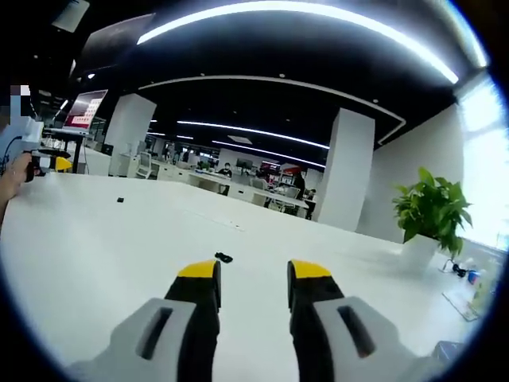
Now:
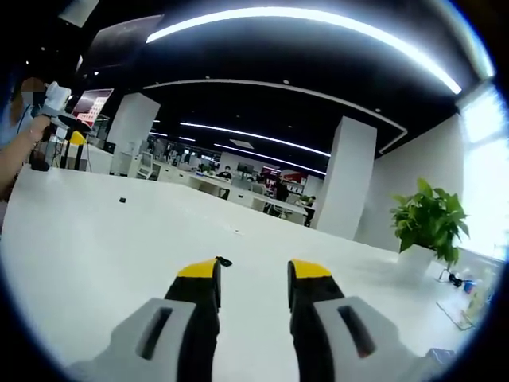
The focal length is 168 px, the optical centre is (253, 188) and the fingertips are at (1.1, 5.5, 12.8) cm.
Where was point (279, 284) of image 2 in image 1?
[279, 281]
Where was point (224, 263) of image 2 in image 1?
[225, 259]
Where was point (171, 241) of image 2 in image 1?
[170, 239]
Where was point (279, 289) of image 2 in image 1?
[279, 286]
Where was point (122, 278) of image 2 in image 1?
[122, 279]
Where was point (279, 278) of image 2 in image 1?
[279, 275]
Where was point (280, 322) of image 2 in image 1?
[280, 320]
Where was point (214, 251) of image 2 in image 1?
[214, 248]
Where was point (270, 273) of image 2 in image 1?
[270, 269]
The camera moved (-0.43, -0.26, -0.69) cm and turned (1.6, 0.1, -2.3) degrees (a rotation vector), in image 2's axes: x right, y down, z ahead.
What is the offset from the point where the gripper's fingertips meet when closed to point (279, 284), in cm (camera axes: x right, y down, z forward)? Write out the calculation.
Match in image 1: (279, 281)
Lens distortion: too large to triangulate
Estimated depth ≈ 26.5 cm
Right of the camera ≈ 4.6 cm
Down from the camera ≈ 17.2 cm
Offset = (right, down, depth) - fingertips = (4.6, 17.2, 26.5) - (1.1, 5.5, 12.8) = (3.5, 11.7, 13.7) cm
Between the fingers? no
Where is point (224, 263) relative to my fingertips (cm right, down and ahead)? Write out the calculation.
Match in image 1: (225, 259)
Lens distortion: small
Without the rotation = (225, 259) rotated by (-1.6, -0.1, 2.3) degrees = (221, 263)
Disparity in x = 221 - 224 = -3 px, too small to triangulate
Estimated depth ≈ 28.9 cm
Right of the camera ≈ -5.5 cm
Down from the camera ≈ 13.9 cm
Offset = (right, down, depth) - fingertips = (-5.5, 13.9, 28.9) - (1.1, 5.5, 12.8) = (-6.6, 8.4, 16.1) cm
Between the fingers? no
